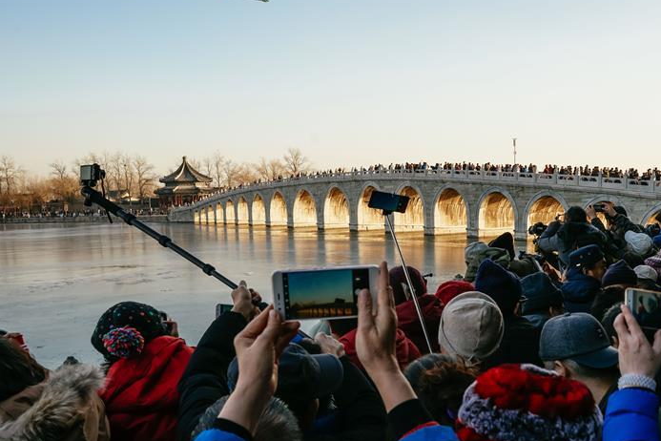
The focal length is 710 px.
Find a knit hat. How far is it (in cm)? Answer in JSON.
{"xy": [534, 440], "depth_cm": 101.1}
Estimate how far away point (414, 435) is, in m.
1.028
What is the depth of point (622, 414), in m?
1.276
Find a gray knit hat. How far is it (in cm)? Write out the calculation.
Position in the image: (471, 326)
Edge pixels: (462, 357), (481, 293)
Size in the image = sqrt((481 - 462)**2 + (357 - 293)**2) = 67 px
Actual size ~ 18.5 cm
Distance from the camera = focal length * actual size / size in the image = 710 * 18.5 / 67 = 196.0 cm
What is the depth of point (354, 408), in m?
1.512
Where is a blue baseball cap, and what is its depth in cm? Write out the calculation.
Position in the image: (577, 341)
Edge pixels: (541, 330), (617, 353)
Size in the image = sqrt((617 - 541)**2 + (353 - 330)**2) = 79 px
Actual size ~ 17.7 cm
Distance from the camera = focal length * actual size / size in the image = 710 * 17.7 / 79 = 159.1 cm
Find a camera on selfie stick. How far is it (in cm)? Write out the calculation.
Position in the image: (110, 207)
Edge pixels: (79, 177), (264, 306)
Size in the image = sqrt((264 - 79)**2 + (306 - 177)**2) = 226 px
Actual size ~ 73.8 cm
Distance from the camera = focal length * actual size / size in the image = 710 * 73.8 / 226 = 231.8 cm
